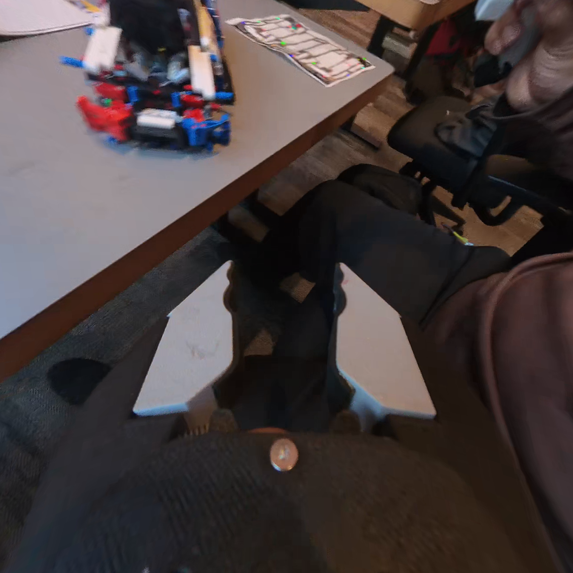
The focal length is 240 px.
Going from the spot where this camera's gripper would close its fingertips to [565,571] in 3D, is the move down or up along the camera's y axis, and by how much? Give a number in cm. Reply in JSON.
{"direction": "down", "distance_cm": 19.0}

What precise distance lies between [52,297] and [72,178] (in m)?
0.103

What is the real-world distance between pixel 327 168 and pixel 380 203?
1078 millimetres

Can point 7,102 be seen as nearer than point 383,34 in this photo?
Yes

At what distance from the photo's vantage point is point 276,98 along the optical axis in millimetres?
303

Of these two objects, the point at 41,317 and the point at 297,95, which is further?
the point at 297,95

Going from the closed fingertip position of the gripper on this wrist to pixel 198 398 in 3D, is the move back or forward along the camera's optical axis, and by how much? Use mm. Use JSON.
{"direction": "back", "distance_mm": 88}

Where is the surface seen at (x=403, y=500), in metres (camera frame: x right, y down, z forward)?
(0.021, 0.039, 0.044)

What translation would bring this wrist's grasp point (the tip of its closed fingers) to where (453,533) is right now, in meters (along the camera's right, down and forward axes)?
(0.028, 0.056, -0.112)

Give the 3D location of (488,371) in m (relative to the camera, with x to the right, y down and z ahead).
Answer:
(0.172, 0.072, 0.205)

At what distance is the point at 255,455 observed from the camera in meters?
0.049

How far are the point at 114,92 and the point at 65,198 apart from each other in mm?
104

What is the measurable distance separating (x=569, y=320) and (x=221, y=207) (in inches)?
11.66

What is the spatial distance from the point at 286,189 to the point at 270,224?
0.258 metres

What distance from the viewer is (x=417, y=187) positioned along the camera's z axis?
700 millimetres

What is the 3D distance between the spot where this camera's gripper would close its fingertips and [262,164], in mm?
145

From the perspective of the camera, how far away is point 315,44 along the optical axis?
0.407 metres

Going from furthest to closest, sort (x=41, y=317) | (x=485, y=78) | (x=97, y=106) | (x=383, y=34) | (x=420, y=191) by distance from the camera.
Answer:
1. (x=420, y=191)
2. (x=383, y=34)
3. (x=485, y=78)
4. (x=97, y=106)
5. (x=41, y=317)

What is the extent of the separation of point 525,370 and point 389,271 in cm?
18.8

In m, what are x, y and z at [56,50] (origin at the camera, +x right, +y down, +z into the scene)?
(-0.242, -0.249, 0.253)

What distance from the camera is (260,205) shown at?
42.81 inches

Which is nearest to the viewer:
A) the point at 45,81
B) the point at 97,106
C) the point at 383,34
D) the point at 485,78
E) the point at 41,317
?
the point at 41,317

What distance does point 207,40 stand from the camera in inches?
9.06

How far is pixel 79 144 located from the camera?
20.1cm

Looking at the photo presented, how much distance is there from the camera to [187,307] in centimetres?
9.6

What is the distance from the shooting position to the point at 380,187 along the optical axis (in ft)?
2.185

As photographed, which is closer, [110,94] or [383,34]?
[110,94]
